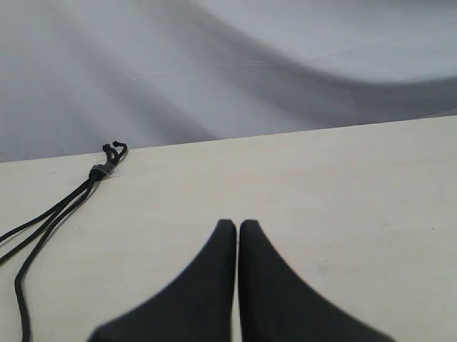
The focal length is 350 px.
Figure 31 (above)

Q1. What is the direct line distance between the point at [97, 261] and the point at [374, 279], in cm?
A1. 32.0

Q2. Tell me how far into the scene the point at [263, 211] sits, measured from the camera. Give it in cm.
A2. 47.6

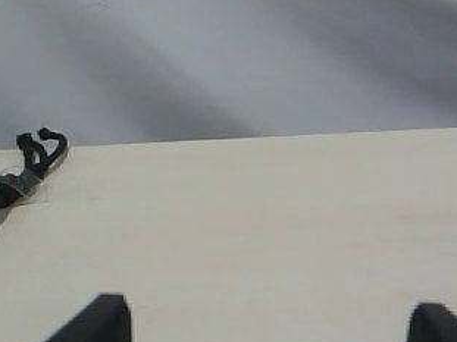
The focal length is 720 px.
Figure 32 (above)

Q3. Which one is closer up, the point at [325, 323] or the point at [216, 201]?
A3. point at [325, 323]

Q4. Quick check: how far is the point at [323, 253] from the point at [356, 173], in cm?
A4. 12.8

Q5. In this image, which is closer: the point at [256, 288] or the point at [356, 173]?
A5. point at [256, 288]

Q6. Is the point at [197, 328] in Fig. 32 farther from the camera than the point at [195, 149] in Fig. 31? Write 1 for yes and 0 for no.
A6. 0

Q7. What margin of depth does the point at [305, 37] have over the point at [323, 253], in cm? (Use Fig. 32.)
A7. 43.7

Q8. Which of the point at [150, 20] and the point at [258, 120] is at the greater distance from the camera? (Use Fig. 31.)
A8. point at [258, 120]

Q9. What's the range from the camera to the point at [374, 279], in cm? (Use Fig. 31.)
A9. 35.2

